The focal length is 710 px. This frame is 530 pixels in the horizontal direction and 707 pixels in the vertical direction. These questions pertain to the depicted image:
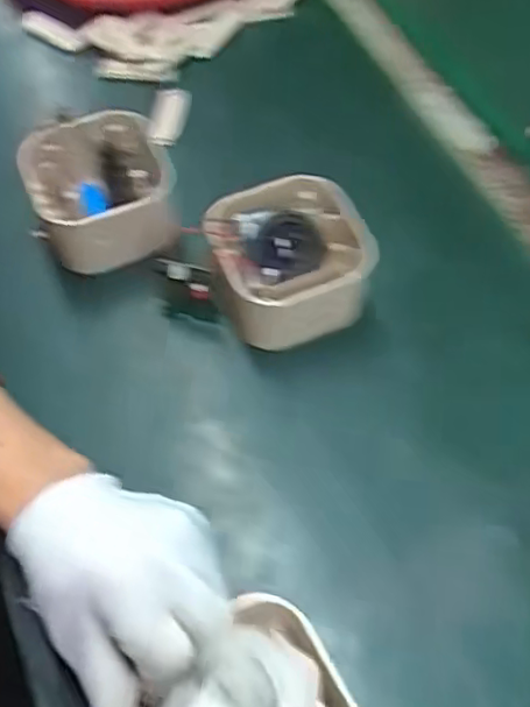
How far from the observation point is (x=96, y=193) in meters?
0.518

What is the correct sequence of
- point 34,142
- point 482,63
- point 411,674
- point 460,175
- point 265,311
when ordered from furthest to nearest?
point 482,63, point 460,175, point 34,142, point 265,311, point 411,674

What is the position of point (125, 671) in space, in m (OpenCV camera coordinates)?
(-0.060, 0.135, 0.313)

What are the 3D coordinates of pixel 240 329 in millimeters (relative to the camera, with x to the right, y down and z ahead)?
(-16, -16, 464)

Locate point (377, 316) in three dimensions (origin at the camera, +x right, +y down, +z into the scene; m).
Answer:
(0.074, -0.025, 0.467)

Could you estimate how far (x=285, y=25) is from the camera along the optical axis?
643mm

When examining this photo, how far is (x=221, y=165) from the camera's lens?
1.968 ft

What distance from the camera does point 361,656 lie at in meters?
0.379

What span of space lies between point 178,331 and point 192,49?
0.291 m

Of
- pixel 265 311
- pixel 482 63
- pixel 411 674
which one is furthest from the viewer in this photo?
pixel 482 63

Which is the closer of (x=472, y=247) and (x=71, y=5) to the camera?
(x=472, y=247)

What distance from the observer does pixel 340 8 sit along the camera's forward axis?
0.677 m

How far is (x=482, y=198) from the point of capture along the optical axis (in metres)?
0.522

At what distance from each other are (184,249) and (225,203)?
0.043 metres

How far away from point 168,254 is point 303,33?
1.029 feet

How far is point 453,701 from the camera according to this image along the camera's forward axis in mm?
370

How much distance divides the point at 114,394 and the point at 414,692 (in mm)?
285

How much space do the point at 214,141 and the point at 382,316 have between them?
243 mm

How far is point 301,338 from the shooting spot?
0.462 meters

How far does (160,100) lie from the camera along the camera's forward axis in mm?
597

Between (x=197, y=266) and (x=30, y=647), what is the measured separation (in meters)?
0.231

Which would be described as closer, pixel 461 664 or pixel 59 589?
pixel 59 589

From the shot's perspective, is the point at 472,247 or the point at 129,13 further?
the point at 129,13
